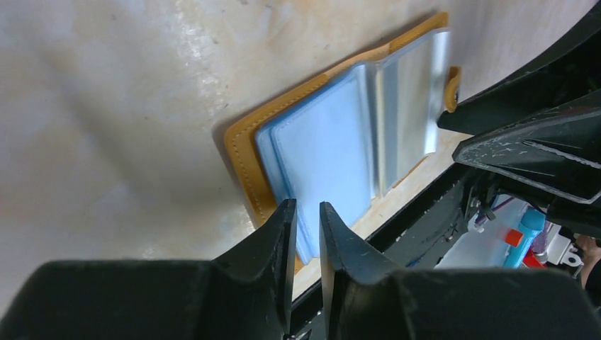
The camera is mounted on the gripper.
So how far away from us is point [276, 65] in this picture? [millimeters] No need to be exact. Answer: 127 millimetres
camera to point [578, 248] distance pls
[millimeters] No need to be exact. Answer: 1134 millimetres
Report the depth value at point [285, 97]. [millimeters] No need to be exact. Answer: 132 millimetres
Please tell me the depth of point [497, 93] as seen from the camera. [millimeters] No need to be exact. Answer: 195 millimetres
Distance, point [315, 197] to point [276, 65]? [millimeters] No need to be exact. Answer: 71 millimetres
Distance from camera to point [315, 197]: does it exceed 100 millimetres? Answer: yes
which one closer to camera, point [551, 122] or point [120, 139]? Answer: point [120, 139]
